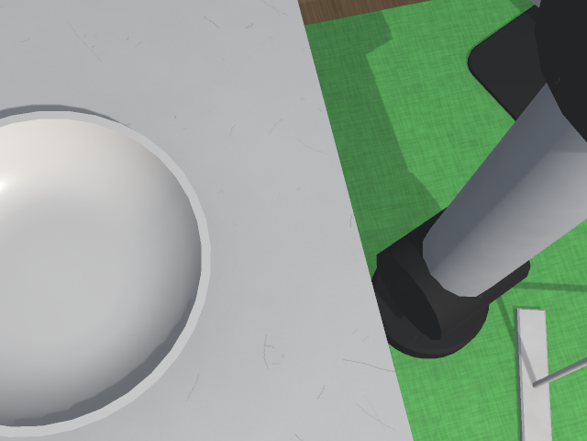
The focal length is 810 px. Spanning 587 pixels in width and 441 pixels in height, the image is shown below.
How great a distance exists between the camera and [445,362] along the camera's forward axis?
827mm

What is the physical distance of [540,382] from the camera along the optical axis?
785 millimetres

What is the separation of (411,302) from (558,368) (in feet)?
0.728

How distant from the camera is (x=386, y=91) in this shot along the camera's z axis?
0.931m

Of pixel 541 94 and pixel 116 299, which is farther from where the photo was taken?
pixel 541 94

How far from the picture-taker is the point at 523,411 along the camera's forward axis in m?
0.801

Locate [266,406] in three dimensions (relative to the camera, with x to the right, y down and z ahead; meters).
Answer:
(-0.009, 0.062, 0.268)

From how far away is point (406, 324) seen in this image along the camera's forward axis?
804 mm

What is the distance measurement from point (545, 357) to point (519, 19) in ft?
1.332

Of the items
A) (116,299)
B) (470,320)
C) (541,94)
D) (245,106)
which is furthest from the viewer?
(470,320)

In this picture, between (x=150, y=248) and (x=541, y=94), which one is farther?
(x=541, y=94)

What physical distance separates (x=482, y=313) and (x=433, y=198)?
146 millimetres

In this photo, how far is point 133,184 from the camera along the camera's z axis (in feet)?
0.929

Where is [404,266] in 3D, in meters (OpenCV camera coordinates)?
(0.094, 0.039, 0.675)

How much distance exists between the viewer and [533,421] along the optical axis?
79.7 centimetres

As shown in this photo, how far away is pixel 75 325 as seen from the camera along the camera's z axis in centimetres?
27.2

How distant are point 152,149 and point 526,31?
77.8 cm
